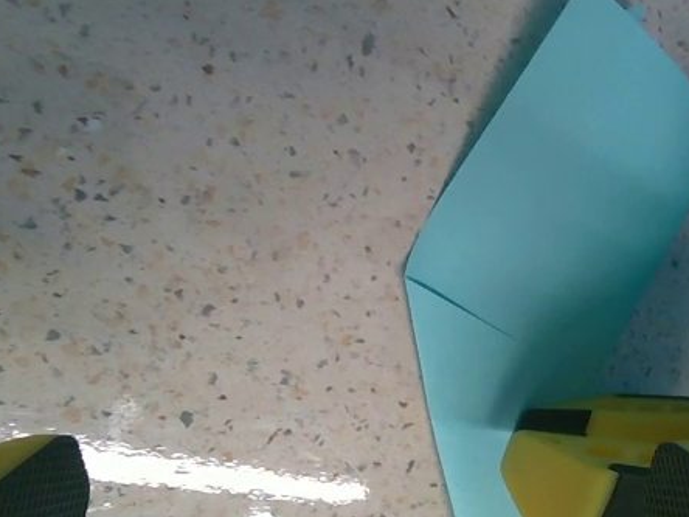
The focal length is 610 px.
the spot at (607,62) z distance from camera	7.3 inches.
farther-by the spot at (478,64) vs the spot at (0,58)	1.8 inches.
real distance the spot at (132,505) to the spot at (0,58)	4.3 inches.
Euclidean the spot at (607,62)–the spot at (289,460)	6.1 inches.
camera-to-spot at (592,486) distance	5.9 inches.
